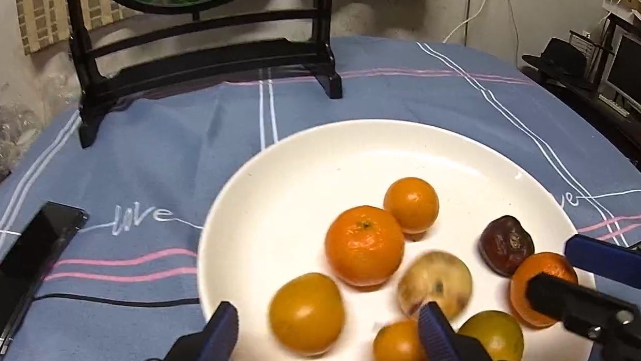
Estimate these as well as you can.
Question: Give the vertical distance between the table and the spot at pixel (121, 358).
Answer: 0.0 cm

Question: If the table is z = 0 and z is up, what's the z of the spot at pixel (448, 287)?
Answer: 2.8 cm

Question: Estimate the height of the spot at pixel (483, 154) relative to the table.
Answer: 2.3 cm

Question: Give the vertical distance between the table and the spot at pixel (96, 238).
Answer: 0.0 cm

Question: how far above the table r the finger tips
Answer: 4.4 cm

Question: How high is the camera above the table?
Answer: 16.3 cm

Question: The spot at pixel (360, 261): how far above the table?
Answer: 2.9 cm

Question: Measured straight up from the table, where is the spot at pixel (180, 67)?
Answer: 3.5 cm

